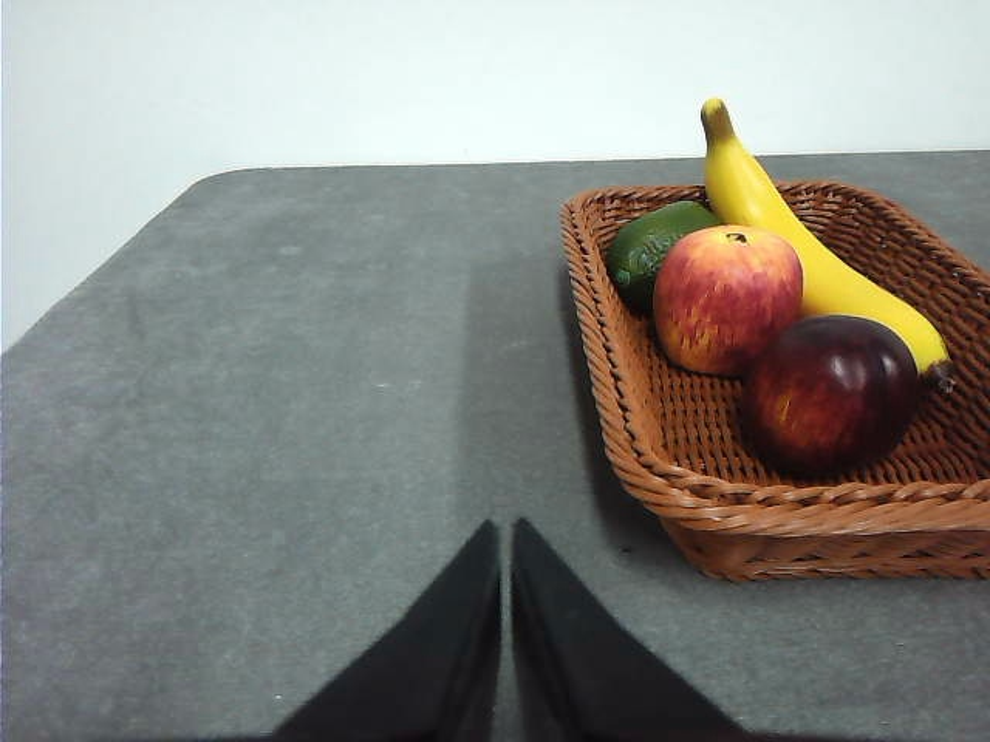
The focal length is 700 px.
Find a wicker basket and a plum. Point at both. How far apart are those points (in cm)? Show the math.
Wicker basket: at (650, 449), depth ≈ 22.9 cm
Plum: at (831, 394), depth ≈ 26.0 cm
Difference in the image plane ≈ 7.5 cm
Depth difference = 26.0 - 22.9 = 3.1 cm
Distance = √(difference in the image plane² + depth difference²) = √(7.5² + 3.1²) = 8.1 cm
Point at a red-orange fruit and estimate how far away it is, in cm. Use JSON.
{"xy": [726, 299], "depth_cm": 31.9}
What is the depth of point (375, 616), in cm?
24.8
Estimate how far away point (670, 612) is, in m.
0.248
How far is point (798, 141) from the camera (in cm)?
70.3
